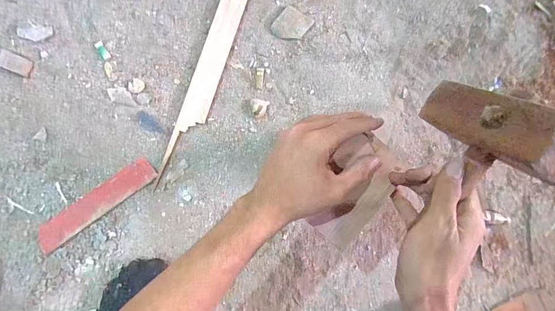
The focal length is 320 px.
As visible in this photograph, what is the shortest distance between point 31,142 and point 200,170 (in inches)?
9.02

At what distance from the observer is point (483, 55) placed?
0.561m

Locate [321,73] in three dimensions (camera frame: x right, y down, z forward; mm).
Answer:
(71, -131, 519)

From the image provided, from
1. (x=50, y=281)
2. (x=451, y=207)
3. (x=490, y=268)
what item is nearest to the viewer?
(x=451, y=207)

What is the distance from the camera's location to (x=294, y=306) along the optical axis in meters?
0.482

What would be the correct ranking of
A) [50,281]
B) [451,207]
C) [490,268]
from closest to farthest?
[451,207], [50,281], [490,268]

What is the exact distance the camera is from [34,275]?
1.468ft

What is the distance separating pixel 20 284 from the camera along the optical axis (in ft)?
1.461

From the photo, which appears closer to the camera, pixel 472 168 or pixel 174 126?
pixel 472 168

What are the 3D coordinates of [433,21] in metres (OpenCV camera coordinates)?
(0.272, -0.233, 0.557)

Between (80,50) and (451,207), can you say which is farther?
(80,50)

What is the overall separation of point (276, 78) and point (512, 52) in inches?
17.12

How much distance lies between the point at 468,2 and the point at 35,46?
2.278 feet

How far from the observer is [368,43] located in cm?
54.1

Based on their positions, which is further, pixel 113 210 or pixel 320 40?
pixel 320 40

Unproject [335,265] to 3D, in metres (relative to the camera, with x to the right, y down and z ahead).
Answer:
(0.089, 0.169, 0.492)

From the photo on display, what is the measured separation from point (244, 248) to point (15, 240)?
361mm

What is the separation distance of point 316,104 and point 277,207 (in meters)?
0.251

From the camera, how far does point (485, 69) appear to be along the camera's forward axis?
1.837 feet

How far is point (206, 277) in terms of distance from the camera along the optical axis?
0.281 meters

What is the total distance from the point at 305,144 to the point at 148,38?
0.324 meters

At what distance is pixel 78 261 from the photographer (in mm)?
452

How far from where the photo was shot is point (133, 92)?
473 mm
